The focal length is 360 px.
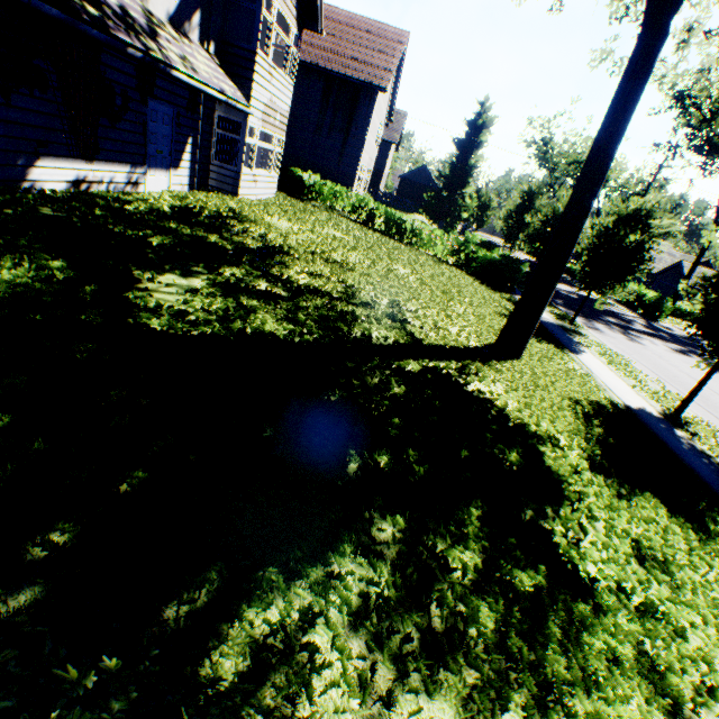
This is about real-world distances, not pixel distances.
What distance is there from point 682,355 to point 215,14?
26520 mm

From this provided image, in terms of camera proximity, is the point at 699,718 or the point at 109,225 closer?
the point at 699,718

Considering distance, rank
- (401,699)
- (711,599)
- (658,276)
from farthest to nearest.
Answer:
(658,276) → (711,599) → (401,699)

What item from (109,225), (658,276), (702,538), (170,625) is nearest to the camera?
(170,625)

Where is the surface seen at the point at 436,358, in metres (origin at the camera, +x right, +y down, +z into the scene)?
(1.54, -0.01, 7.18)

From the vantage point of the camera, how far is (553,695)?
2.64m

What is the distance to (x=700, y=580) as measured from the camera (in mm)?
4754

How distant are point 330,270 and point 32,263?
647 centimetres

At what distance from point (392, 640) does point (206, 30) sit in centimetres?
1463

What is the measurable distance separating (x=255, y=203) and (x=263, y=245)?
516 cm

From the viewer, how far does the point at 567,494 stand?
4.96m

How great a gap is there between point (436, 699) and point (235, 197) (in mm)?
14458

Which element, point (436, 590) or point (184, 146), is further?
point (184, 146)

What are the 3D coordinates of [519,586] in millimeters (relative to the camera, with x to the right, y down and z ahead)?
(1436, 2041, 3225)

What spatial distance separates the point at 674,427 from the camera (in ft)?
32.6

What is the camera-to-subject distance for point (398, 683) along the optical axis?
2262 millimetres

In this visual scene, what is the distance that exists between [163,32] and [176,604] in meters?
11.4

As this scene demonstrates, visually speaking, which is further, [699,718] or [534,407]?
[534,407]

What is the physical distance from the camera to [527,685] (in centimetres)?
259

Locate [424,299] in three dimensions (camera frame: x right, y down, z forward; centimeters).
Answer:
(206, -192, 1148)

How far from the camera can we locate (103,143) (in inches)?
322

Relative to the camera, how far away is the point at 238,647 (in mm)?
2074

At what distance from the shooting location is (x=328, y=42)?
22.7m
